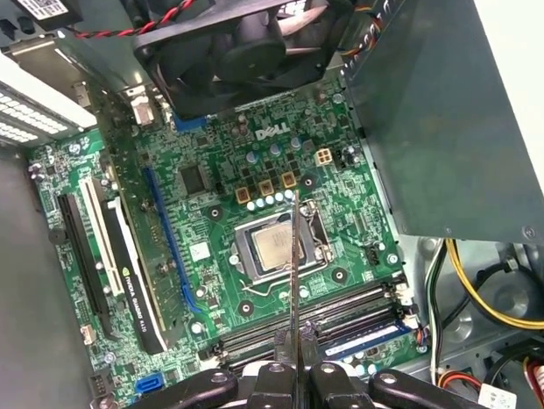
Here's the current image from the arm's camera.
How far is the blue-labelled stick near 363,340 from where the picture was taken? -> 24.5 centimeters.
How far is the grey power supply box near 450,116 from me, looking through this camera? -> 17.1 centimeters.
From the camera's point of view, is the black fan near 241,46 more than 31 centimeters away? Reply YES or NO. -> NO.
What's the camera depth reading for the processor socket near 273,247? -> 26.0 centimeters.
